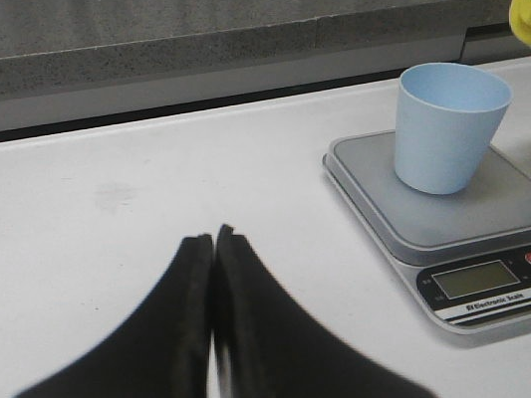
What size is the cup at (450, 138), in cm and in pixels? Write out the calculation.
Real span ≈ 10.2 cm
Edge pixels: (445, 193), (458, 64)
Apparent span = √((458 − 445)² + (193 − 64)²) = 130 px
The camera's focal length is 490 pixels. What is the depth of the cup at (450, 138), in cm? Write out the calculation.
Distance = focal length × real span ÷ apparent span = 490 × 10.2 ÷ 130 = 38.4 cm
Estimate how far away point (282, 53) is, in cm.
56.6
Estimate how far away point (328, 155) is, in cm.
44.9
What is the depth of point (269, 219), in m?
0.423
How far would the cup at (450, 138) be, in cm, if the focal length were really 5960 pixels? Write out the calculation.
Distance = focal length × real span ÷ apparent span = 5960 × 10.2 ÷ 130 = 467.6 cm
